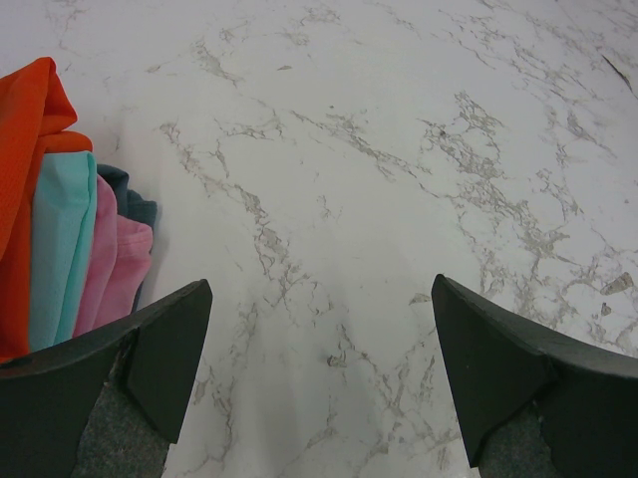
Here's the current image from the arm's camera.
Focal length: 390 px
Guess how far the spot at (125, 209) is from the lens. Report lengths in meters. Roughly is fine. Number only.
0.23
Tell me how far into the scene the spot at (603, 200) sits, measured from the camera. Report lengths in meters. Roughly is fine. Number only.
0.27
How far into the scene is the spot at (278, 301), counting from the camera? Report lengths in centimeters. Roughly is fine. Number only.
23
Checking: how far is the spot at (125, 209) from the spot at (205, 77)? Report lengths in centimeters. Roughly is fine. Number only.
15
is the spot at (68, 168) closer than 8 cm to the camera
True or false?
False.
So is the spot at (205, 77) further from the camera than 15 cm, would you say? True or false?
True.
